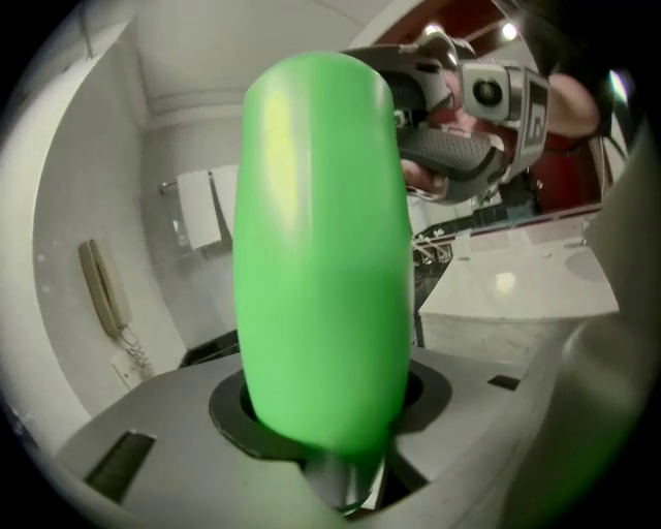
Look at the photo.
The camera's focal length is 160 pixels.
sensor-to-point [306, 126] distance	4.5 cm
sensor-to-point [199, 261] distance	58.0 cm
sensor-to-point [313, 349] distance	4.4 cm
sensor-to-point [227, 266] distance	64.8 cm
